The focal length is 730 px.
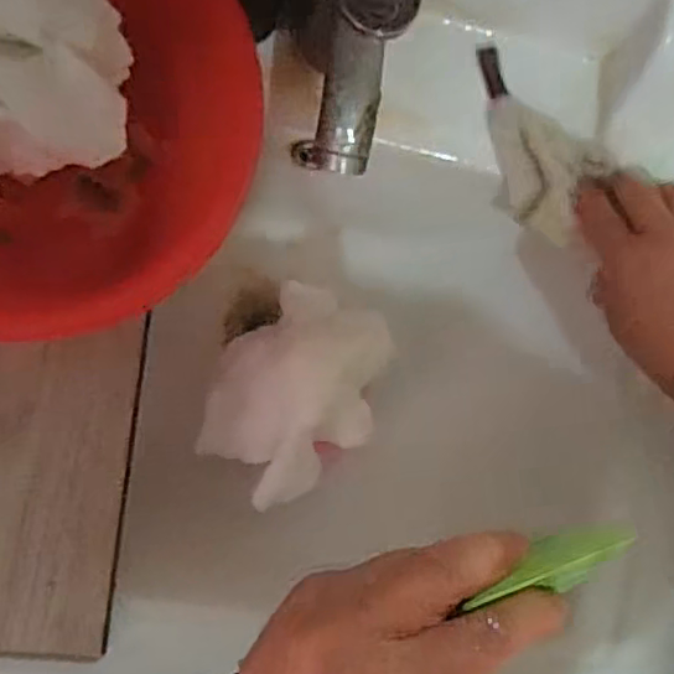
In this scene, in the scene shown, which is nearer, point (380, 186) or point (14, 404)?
point (14, 404)

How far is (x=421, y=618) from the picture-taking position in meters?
0.215

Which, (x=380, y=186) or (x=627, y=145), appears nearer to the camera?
(x=627, y=145)

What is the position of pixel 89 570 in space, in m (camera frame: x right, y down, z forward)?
(-0.132, 0.125, 0.380)

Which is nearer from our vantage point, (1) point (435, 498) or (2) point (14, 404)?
(2) point (14, 404)

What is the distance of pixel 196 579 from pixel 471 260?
0.282 metres

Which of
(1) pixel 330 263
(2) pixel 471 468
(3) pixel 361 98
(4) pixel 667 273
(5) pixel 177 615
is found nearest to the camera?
(3) pixel 361 98

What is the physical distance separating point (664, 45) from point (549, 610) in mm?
364

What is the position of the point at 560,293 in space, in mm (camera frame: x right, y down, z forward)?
(144, -27, 480)

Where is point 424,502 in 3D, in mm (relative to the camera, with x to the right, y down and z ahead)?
(60, 115, 500)

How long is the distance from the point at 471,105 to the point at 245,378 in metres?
0.224

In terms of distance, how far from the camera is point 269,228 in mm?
552

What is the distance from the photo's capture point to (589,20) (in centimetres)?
46.1

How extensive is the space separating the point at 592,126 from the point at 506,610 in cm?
35.7

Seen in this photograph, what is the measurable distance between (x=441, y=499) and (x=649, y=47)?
0.306 metres

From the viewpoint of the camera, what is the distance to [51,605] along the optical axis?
1.228 feet

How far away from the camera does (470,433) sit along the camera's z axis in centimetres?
50.4

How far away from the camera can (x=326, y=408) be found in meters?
0.411

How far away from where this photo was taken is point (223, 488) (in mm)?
486

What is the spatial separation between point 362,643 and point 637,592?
1.000 ft

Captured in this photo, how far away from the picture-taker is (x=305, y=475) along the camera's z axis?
44.7 centimetres

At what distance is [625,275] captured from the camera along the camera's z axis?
428mm

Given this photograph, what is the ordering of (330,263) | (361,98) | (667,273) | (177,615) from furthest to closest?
1. (330,263)
2. (177,615)
3. (667,273)
4. (361,98)
